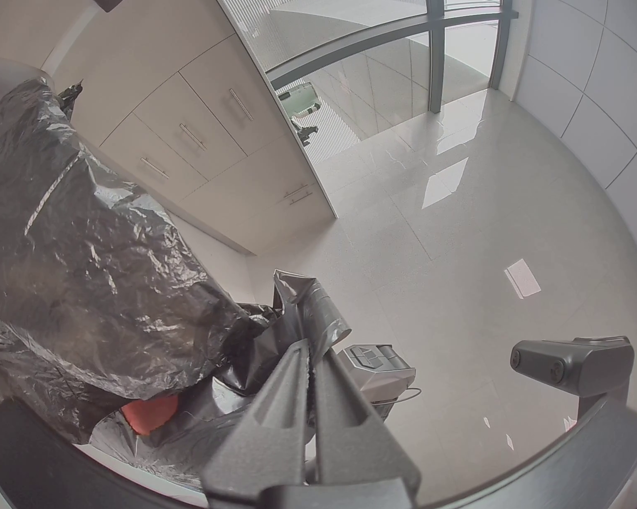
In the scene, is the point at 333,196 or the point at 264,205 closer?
the point at 264,205

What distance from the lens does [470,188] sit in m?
1.276

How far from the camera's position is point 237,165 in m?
0.871

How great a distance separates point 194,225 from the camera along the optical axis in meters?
1.153

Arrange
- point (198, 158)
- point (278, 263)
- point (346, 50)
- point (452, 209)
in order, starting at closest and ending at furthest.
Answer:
point (198, 158) → point (346, 50) → point (452, 209) → point (278, 263)

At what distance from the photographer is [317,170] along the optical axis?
5.665 ft

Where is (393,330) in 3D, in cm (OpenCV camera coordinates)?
(42.7, 43.6, 117.0)

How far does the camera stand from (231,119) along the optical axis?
26.67 inches

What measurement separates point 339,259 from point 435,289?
62.1 centimetres

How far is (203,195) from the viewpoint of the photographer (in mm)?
947

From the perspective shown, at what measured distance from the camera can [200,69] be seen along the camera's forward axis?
477mm

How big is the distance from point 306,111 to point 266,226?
2.443 feet

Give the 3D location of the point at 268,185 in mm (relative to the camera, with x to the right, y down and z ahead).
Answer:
(-256, -353, 1052)

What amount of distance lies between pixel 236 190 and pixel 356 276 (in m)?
0.867

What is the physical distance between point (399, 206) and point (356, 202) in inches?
12.16

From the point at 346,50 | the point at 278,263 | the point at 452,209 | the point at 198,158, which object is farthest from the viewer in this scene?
the point at 278,263

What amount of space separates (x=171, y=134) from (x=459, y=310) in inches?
63.47

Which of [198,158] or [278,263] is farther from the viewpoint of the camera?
[278,263]

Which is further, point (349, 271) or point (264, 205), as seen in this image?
point (349, 271)

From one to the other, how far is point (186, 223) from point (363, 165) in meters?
1.347

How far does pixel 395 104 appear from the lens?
144.8 centimetres

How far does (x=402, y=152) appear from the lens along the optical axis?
154.3 centimetres

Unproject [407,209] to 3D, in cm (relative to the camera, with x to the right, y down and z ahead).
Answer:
(60.8, -29.9, 138.0)
